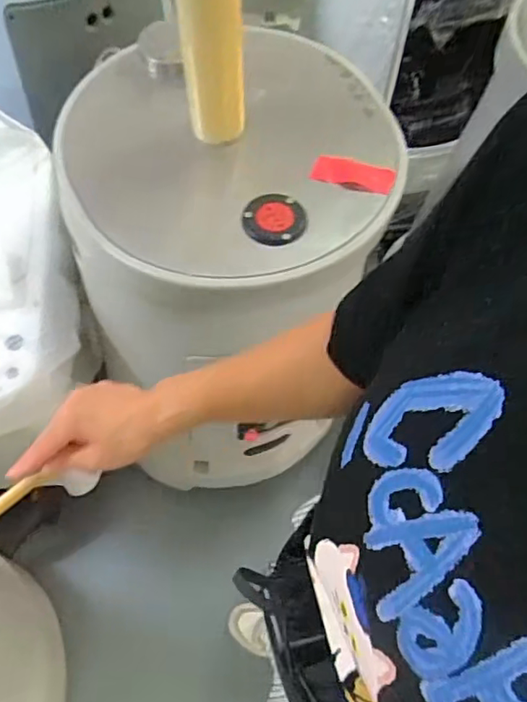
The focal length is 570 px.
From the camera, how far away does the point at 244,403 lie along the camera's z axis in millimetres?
454

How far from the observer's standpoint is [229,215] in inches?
32.86

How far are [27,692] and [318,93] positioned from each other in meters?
1.219

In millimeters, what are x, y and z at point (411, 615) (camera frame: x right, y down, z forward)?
(62, 114, 253)

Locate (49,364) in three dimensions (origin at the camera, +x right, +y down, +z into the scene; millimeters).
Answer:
(-339, 22, 865)

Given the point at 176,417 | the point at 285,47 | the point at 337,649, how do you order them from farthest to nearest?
the point at 285,47 → the point at 176,417 → the point at 337,649

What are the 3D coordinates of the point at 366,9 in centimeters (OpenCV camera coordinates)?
(20.6, -72.5, 131.0)

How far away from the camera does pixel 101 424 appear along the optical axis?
42.8 centimetres

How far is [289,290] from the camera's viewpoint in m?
0.735

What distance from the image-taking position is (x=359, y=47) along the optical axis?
138.2 cm

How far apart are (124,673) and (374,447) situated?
1.265m

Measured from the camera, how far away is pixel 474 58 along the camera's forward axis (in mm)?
1508

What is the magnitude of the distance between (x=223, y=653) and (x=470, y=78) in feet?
5.108

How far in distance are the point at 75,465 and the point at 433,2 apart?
4.126 feet

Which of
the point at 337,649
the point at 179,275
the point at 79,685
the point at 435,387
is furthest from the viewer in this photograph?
the point at 79,685

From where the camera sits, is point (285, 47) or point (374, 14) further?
point (374, 14)

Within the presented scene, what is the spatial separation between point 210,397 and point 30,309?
56.8cm

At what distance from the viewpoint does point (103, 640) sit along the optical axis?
126.0 centimetres

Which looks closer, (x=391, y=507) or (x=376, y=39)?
(x=391, y=507)

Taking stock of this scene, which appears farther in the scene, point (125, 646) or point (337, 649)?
point (125, 646)

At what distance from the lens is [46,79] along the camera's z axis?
121.7cm

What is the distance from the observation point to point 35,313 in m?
0.888

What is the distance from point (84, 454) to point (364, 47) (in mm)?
1246
